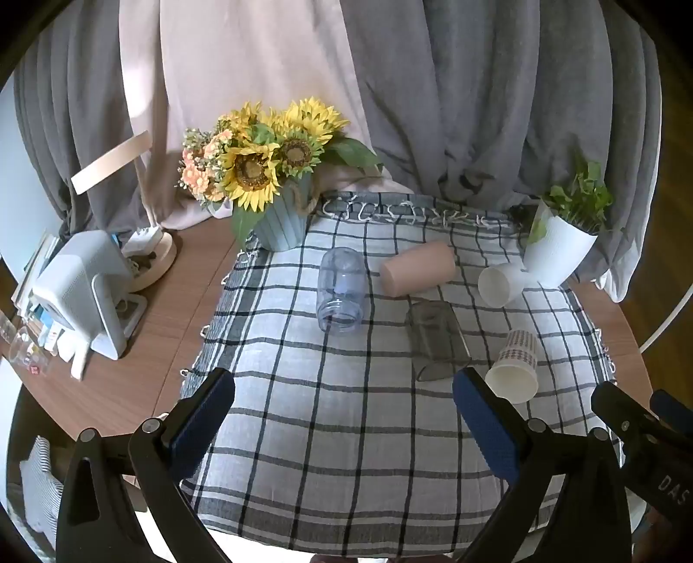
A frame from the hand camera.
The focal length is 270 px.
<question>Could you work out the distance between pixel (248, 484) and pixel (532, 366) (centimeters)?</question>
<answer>36.5 cm</answer>
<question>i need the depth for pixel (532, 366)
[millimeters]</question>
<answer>259 mm</answer>
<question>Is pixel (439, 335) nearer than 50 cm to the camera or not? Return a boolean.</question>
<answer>true</answer>
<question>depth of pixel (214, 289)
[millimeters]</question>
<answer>444 mm</answer>
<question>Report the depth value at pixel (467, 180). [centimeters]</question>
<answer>51.0 cm</answer>
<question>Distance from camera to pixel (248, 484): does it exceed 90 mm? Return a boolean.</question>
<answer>true</answer>
